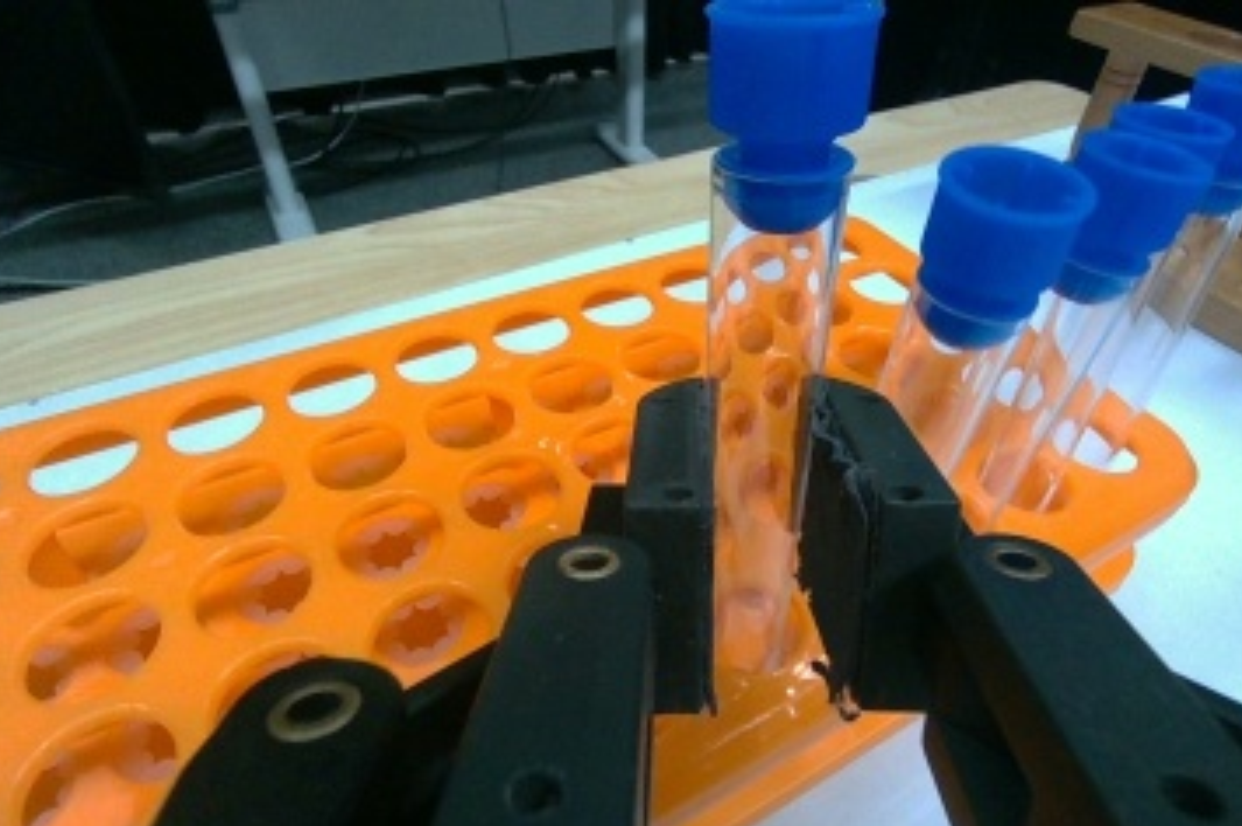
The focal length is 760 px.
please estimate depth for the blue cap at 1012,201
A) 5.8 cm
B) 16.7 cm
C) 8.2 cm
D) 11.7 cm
C

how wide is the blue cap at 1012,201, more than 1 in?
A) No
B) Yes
A

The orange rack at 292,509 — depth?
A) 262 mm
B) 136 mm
B

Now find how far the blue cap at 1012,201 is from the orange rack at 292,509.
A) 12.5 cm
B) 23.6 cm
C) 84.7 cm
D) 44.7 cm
A

